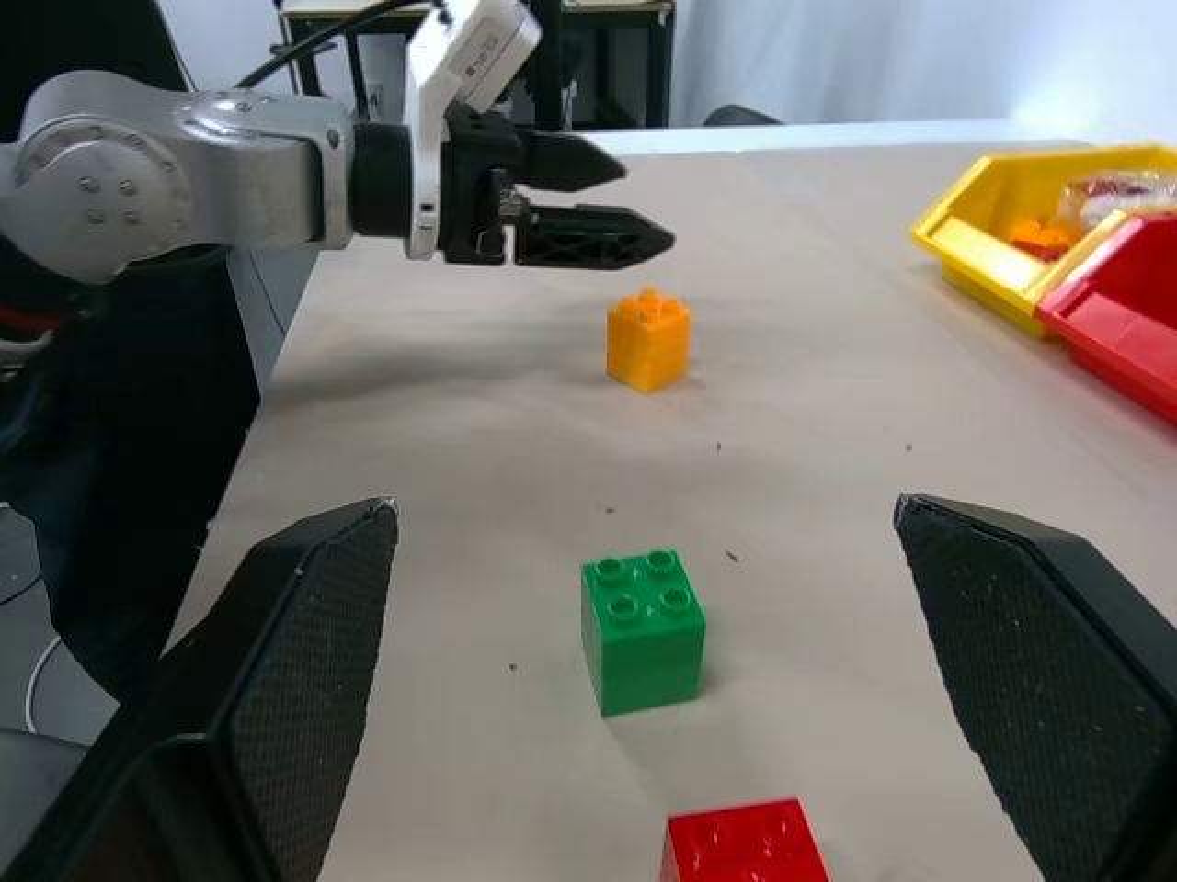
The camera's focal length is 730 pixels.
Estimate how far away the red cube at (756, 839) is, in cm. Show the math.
Real size ≈ 3.2 cm
Endpoints: (664, 839), (813, 839)
Apparent size = 813 - 664 = 149 px
Depth = focal length × real size / apparent size = 730 × 3.2 / 149 = 15.7 cm
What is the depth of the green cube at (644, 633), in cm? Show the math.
Real size ≈ 4.6 cm
Endpoints: (629, 557), (659, 706)
Apparent size = √((659 - 629)² + (706 - 557)²) = 152 px
Depth = focal length × real size / apparent size = 730 × 4.6 / 152 = 22.1 cm
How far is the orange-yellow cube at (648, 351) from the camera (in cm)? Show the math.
Real size ≈ 5.0 cm
Endpoints: (648, 289), (648, 392)
Apparent size = 392 - 289 = 103 px
Depth = focal length × real size / apparent size = 730 × 5.0 / 103 = 35.4 cm
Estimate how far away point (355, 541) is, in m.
0.084
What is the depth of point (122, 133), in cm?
24.5
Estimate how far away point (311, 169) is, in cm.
28.4
